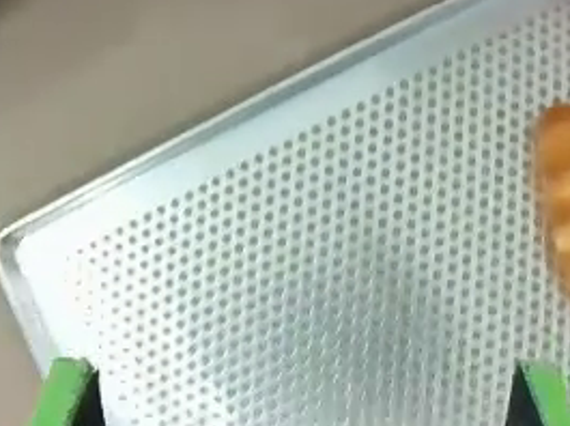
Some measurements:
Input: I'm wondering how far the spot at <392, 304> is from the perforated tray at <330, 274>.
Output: 3.4 cm or so.
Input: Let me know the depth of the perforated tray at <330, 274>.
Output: The perforated tray at <330, 274> sits about 38.2 cm away.
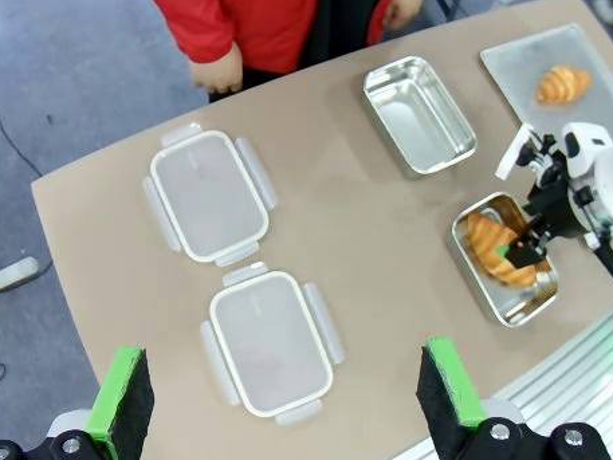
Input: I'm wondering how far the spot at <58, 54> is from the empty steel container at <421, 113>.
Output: 157.2 cm or so.
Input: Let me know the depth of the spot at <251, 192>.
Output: The spot at <251, 192> sits about 71.0 cm away.
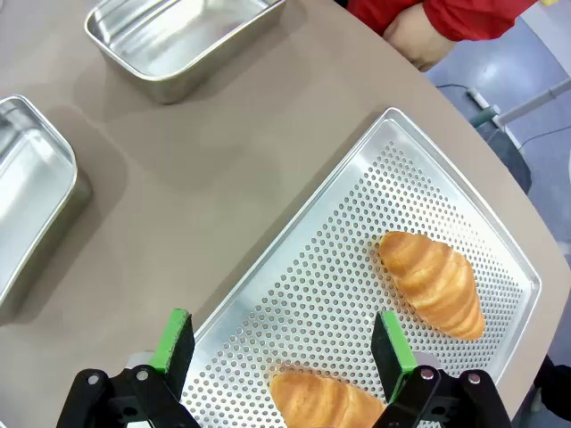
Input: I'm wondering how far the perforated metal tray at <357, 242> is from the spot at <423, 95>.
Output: 19.4 cm or so.
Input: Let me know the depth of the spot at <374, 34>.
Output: The spot at <374, 34> sits about 33.1 cm away.
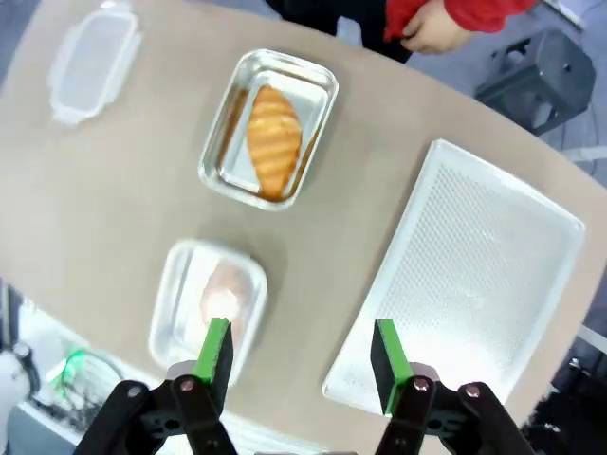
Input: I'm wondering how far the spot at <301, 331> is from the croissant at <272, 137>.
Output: 26.7 cm or so.
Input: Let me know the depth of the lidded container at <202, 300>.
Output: The lidded container at <202, 300> sits about 45.7 cm away.
